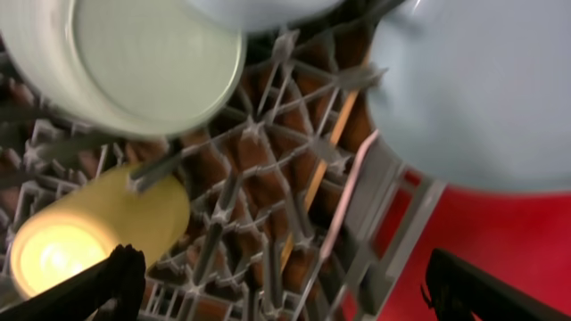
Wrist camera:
Tell me the depth offset from the spot at pixel [111, 219] to the spot at pixel [199, 220]. Tell me briefly. Looks like 10.3 centimetres.
How much distance separates the camera from the spot at pixel [262, 119]? Tell me briefly. About 23.3 centimetres.
hey which is further back, the spot at pixel [63, 231] or the spot at pixel [214, 288]
Tell me briefly. The spot at pixel [214, 288], it's more distant.
Report the depth value at the spot at pixel [532, 266]. Tell me briefly. Somewhere near 29.9 centimetres.
Depth of the spot at pixel [259, 44] from the viewer? Tell me briefly. Around 22.1 centimetres.
Tell me how far it is between the spot at pixel [262, 119] and the spot at pixel [214, 288]. Tell me briefly. It comes to 16.2 centimetres.
distance the spot at pixel [259, 44] and the spot at pixel [532, 266]
Tell me briefly. The distance is about 35.0 centimetres.
